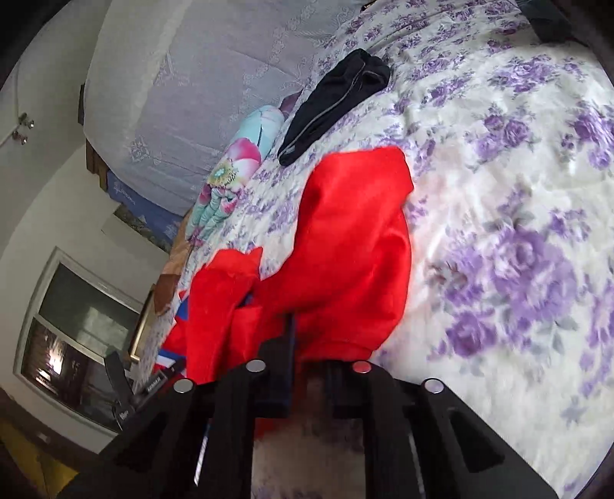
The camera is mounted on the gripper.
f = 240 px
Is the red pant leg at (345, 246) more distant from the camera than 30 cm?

no

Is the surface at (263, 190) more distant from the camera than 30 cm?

yes

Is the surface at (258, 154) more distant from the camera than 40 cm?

yes

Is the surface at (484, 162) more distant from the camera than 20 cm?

no

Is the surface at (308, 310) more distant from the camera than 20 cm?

no

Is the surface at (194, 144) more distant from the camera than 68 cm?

yes

